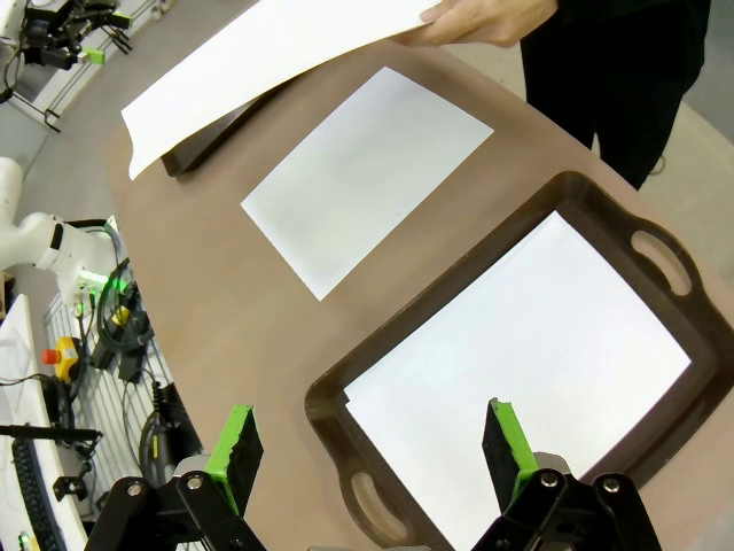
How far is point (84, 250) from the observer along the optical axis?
75.4cm

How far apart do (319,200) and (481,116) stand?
23.3 cm

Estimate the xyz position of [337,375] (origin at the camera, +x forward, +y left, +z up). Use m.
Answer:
(0.425, 0.036, -0.092)

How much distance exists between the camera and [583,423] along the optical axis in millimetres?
346

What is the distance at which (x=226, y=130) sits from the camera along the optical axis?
1.978 feet

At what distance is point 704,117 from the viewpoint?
111.5cm

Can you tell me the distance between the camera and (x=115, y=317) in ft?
2.479

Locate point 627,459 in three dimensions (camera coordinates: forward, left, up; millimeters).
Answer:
(320, -244, -164)

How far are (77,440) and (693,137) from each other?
198.5 cm

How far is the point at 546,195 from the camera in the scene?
40.0 cm

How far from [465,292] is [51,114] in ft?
14.538

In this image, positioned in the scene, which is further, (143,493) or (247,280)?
(247,280)

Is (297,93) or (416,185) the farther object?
(297,93)

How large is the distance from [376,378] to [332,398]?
53 mm

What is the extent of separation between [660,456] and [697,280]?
173 mm

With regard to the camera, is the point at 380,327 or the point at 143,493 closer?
the point at 143,493

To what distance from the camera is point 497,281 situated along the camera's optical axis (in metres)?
0.414

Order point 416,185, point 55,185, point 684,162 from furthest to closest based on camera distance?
point 55,185
point 684,162
point 416,185

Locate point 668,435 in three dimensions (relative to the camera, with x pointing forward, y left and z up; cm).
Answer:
(30.9, -28.3, -14.2)

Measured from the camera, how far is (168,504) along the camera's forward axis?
0.289ft

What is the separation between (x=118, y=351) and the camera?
72.7 centimetres

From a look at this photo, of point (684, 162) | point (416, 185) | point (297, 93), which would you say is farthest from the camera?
point (684, 162)

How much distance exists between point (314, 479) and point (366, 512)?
0.074 m
